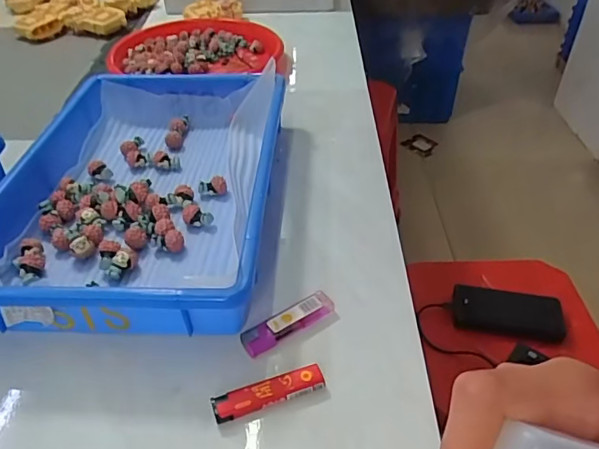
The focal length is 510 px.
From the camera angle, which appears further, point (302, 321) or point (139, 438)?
point (302, 321)

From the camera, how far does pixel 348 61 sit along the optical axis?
101.9 cm

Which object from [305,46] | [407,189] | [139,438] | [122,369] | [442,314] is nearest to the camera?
[139,438]

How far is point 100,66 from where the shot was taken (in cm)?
83.5

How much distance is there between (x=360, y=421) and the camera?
0.346m

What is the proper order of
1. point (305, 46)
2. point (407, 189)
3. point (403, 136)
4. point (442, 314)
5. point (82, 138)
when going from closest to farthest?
point (82, 138), point (442, 314), point (305, 46), point (407, 189), point (403, 136)

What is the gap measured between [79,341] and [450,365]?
19.61 inches

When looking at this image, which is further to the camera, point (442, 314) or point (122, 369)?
point (442, 314)

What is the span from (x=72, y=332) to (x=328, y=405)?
0.690 ft

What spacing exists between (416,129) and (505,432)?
207.7 cm

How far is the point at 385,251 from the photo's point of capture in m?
0.488

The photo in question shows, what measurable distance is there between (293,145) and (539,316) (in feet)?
1.525

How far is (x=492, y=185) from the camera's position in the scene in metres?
1.950

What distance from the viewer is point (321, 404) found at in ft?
1.162

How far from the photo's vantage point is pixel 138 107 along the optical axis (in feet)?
2.138

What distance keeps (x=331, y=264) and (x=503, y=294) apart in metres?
0.443

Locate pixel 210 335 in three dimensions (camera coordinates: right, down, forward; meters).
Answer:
(-0.069, 0.087, 0.396)

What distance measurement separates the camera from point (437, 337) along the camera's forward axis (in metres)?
0.752

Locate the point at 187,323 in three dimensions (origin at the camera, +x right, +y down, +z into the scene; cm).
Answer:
(-8.5, 7.6, 38.8)

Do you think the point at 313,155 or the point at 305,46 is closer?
the point at 313,155

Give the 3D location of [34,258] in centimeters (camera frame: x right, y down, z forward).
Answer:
(-23.2, 3.0, 44.5)

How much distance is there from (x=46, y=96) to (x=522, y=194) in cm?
164.1

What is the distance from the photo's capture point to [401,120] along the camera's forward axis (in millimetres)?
2110
